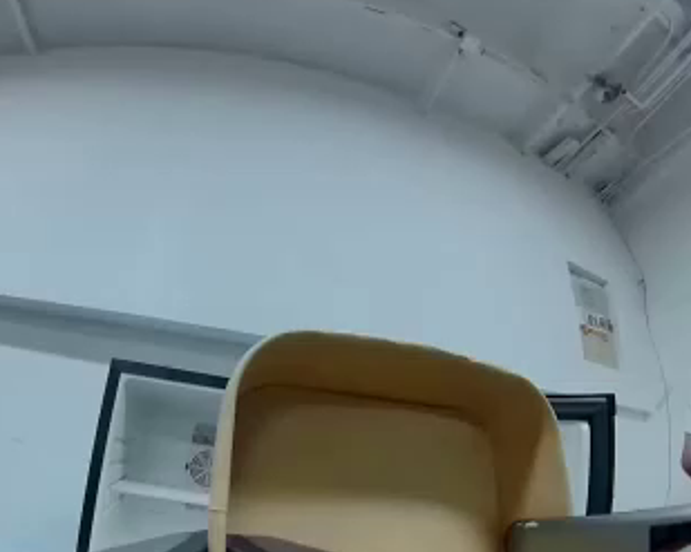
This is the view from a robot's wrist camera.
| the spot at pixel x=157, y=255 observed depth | 109.1cm |
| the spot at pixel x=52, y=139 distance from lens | 115.9cm |
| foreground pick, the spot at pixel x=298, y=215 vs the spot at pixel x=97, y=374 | The spot at pixel x=97, y=374 |
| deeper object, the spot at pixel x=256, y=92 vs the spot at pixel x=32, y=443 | The spot at pixel x=256, y=92 |
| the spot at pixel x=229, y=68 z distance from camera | 173.9cm |
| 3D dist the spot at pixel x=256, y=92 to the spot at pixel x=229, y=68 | 26.2cm |
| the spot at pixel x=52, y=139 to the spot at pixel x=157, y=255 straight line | 85.5cm |
